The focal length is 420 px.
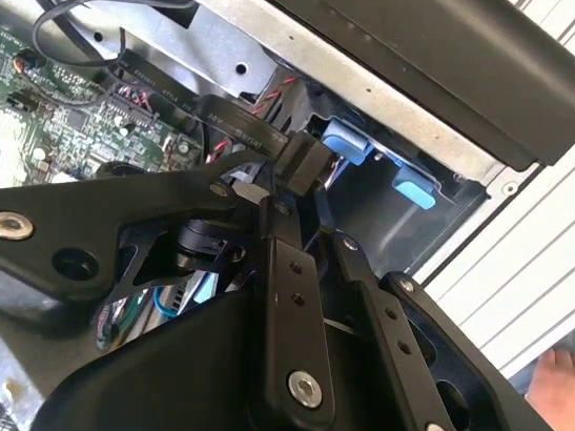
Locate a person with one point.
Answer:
(572,387)

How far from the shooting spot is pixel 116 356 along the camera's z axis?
0.063 metres

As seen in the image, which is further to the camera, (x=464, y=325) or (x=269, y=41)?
(x=464, y=325)

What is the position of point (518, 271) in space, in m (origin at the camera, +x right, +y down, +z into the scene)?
(0.206, 0.050, 0.374)

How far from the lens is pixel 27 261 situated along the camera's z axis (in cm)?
6.3

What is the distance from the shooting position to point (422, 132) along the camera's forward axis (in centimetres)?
13.2

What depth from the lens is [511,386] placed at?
0.094 meters

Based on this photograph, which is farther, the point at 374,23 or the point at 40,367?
the point at 374,23

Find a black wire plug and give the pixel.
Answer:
(304, 159)

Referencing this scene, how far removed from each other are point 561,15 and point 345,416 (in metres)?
0.315

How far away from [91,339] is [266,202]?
64 millimetres

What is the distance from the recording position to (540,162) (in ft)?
0.452

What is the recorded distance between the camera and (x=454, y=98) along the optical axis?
127 millimetres

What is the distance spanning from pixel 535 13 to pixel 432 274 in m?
0.221

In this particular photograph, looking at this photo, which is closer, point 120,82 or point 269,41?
point 269,41

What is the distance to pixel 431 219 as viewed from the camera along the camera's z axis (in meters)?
0.173

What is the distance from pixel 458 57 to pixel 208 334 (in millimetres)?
105

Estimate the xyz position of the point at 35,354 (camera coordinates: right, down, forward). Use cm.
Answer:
(-3.9, 2.1, 6.3)

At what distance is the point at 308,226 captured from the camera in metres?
0.135
